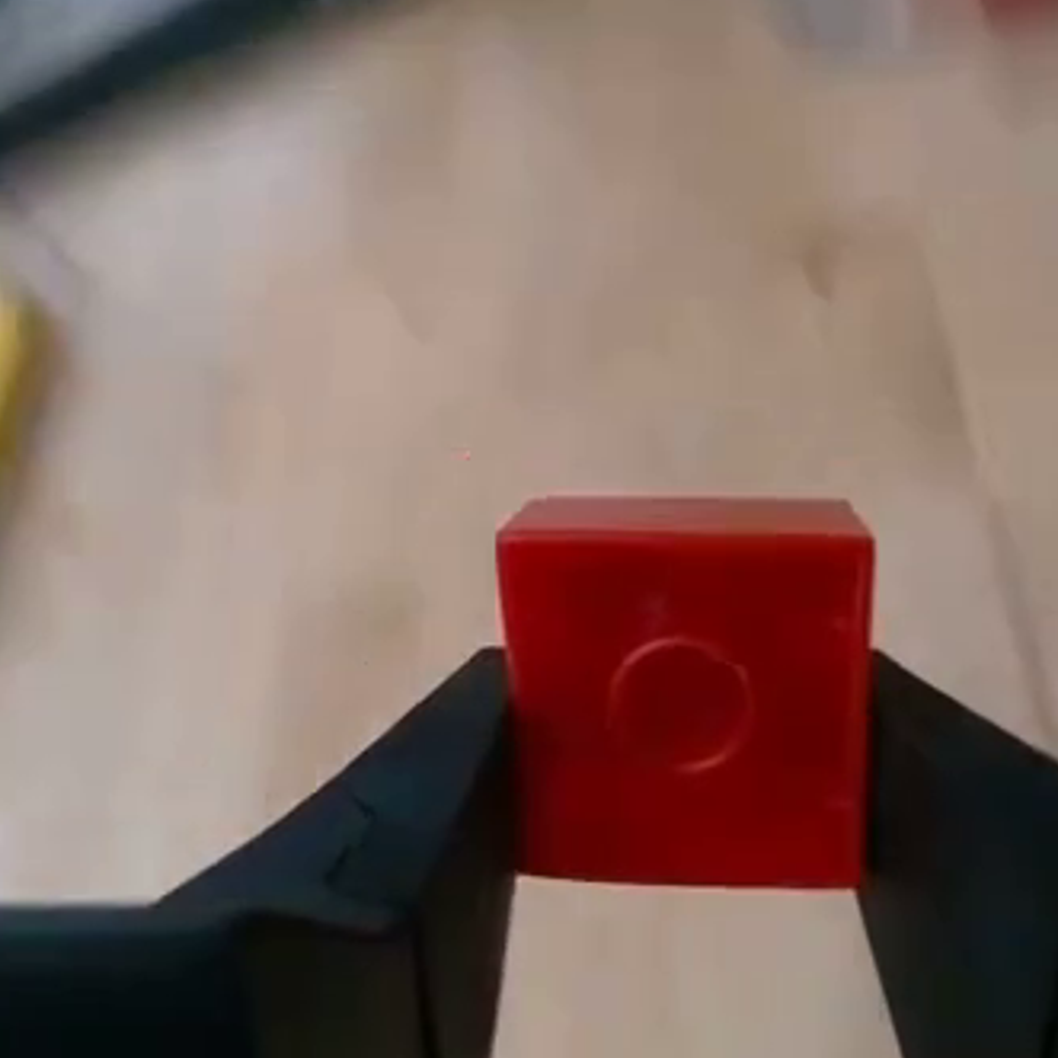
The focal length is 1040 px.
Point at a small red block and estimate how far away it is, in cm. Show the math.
Pixel: (682, 602)
Endpoints: (513, 693), (864, 693)
Span in the image = 864 - 513 = 351 px
True span ≈ 2.9 cm
Depth = focal length · true span / span in the image = 1040 · 2.9 / 351 = 8.6 cm
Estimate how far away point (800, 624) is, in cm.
8.4
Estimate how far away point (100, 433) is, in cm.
37.6
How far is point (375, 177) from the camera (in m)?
0.373
